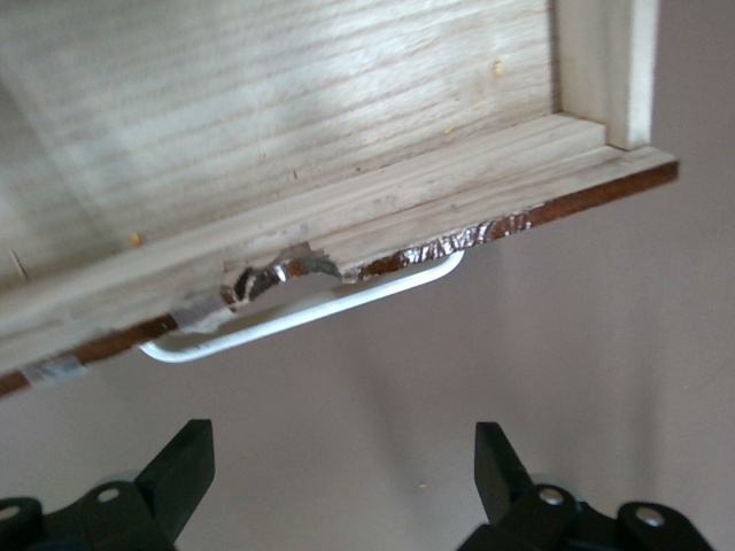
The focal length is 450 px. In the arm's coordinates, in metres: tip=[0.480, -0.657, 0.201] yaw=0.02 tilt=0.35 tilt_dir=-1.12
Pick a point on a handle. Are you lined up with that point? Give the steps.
Handle: pixel (172, 349)
Where the gripper would land: (316, 255)
Gap right in the image ≈ -0.084 m
Gap up in the image ≈ -0.004 m
Image right, in the arm's axes = (cos(yaw), sin(yaw)) = (cos(0.02), sin(0.02)) = (1.000, 0.020)
Image up, in the arm's axes = (-sin(yaw), cos(yaw)) = (-0.020, 1.000)
Move = gap right · image right + gap up · image up = -0.084 · (1.000, 0.020) + (-0.004) · (-0.020, 1.000) = (-0.084, -0.006) m
Target = tip + move = (0.480, -0.657) + (-0.084, -0.006) = (0.396, -0.663) m
Distance to move = √((-0.084)² + (-0.006)²) = 0.084 m
Lined up (within 0.02 m)? 0.084 ≥ 0.02, so no
